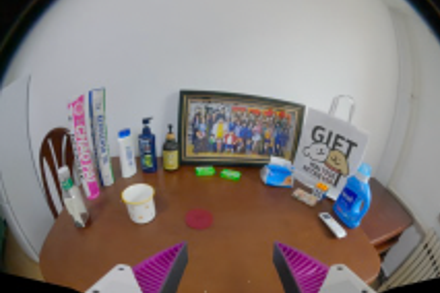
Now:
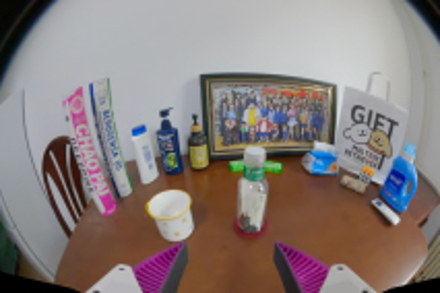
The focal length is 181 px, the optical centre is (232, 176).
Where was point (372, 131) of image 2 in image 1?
[330, 150]
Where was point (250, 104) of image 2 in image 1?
[220, 119]
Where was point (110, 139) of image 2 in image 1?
[101, 138]
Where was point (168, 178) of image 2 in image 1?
[144, 175]
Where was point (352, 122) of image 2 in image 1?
[311, 141]
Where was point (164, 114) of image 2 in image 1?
[145, 122]
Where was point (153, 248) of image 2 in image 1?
[123, 227]
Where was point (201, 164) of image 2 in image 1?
[172, 166]
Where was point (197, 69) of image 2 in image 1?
[178, 83]
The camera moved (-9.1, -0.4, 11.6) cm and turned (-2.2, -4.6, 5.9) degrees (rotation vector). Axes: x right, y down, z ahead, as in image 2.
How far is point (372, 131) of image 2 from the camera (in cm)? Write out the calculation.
In image 1: (330, 150)
Lens distortion: too large to triangulate
Estimated depth ≈ 52.0 cm
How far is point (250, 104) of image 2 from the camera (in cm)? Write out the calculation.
In image 1: (220, 119)
Lens distortion: too large to triangulate
Estimated depth ≈ 65.8 cm
